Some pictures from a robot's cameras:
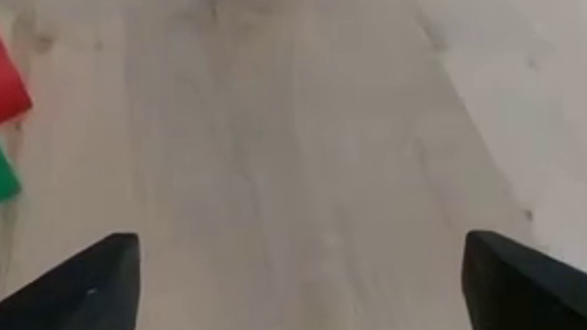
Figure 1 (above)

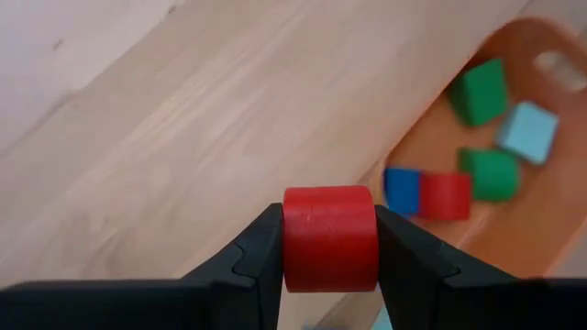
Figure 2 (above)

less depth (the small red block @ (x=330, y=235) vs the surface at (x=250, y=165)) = The small red block @ (x=330, y=235)
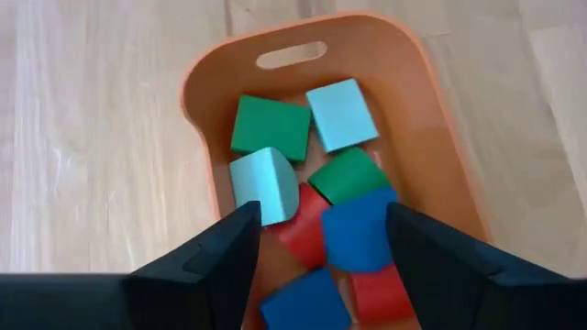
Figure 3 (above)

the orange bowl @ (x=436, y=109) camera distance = 12.0 centimetres
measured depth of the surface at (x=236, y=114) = 15.2 centimetres
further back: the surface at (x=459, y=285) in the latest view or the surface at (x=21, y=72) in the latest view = The surface at (x=21, y=72) in the latest view
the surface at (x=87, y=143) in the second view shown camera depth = 20.5 centimetres
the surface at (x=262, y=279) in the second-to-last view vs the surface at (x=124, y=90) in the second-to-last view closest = The surface at (x=262, y=279) in the second-to-last view
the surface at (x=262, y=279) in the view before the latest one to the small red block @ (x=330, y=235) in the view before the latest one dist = 3.3 centimetres
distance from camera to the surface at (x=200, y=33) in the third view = 19.2 centimetres
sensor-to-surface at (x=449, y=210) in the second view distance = 18.9 centimetres
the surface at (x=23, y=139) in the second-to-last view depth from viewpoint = 20.2 centimetres
